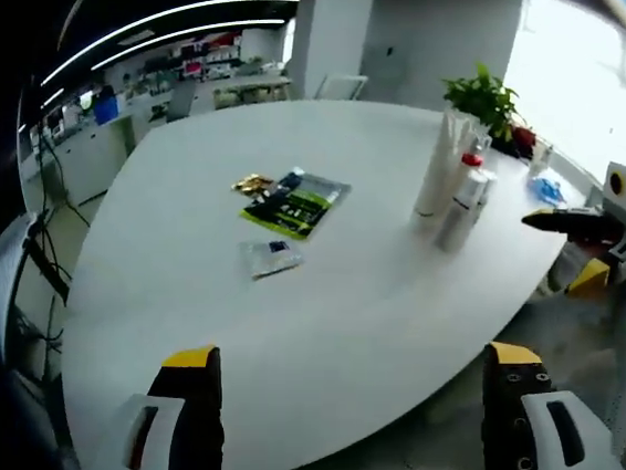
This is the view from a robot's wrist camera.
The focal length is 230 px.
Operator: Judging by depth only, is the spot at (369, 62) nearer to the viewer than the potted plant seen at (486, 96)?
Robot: No.
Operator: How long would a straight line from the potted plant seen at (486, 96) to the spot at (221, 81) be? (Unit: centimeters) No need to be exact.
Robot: approx 277 centimeters
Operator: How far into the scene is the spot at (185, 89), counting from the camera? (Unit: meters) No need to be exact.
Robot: The camera is 1.49 meters from the spot at (185, 89).
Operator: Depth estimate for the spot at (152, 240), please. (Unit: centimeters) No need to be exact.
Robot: Somewhere near 30 centimeters.
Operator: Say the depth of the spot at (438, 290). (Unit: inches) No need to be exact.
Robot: Roughly 10 inches.
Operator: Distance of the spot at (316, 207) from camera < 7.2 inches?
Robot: No.
